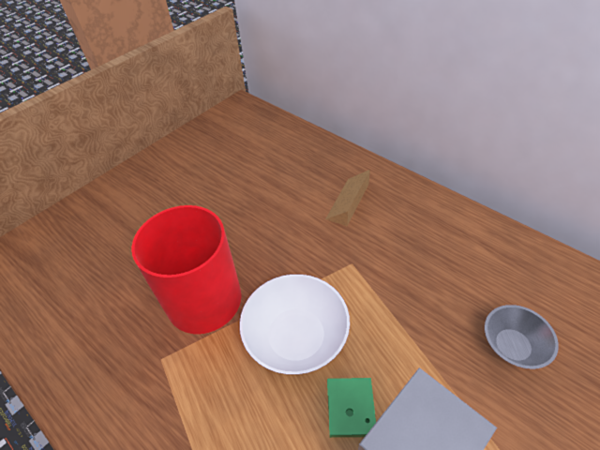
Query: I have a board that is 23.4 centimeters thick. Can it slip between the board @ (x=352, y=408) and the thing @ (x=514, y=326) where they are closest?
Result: no
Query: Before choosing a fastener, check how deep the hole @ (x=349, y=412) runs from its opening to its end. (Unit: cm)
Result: 0.5
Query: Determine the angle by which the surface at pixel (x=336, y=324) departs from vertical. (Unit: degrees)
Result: 39
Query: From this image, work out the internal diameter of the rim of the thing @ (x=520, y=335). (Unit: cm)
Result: 7.6
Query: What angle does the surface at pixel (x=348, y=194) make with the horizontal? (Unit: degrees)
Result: 43
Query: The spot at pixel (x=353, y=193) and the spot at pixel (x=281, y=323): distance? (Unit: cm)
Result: 24.3
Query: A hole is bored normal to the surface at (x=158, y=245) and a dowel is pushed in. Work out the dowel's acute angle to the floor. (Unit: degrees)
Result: 0
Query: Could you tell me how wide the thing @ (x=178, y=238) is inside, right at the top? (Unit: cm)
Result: 10.1
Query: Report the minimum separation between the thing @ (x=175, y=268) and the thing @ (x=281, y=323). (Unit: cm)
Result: 2.2
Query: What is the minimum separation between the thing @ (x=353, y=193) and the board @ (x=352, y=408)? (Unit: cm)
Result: 24.6
